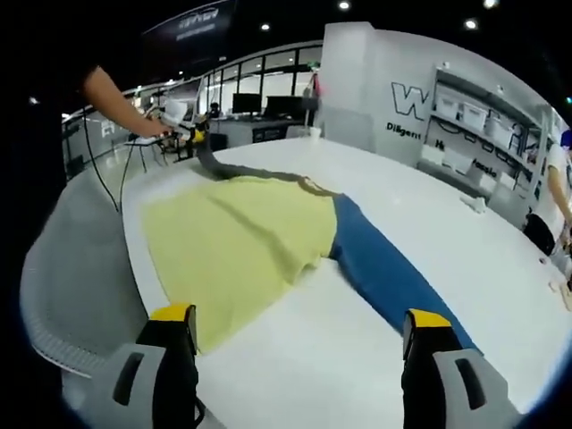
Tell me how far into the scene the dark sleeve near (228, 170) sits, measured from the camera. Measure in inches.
20.8 inches

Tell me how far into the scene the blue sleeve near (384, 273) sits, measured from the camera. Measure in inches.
10.2 inches

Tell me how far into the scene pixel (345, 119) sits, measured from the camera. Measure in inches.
48.5 inches

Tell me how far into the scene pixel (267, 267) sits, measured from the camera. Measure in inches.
10.1 inches

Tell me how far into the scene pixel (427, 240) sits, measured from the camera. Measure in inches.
13.5 inches

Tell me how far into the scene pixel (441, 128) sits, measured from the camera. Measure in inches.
65.6 inches

